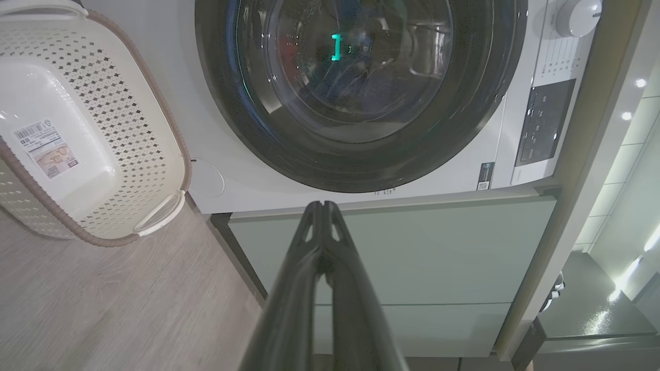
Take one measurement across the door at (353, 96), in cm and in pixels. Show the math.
True size ≈ 47.9 cm
Edges: (213, 96), (503, 96)
Size in the image = 503 − 213 = 290 px
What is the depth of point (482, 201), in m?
0.546
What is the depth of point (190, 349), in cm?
62.0
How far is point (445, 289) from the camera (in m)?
0.728
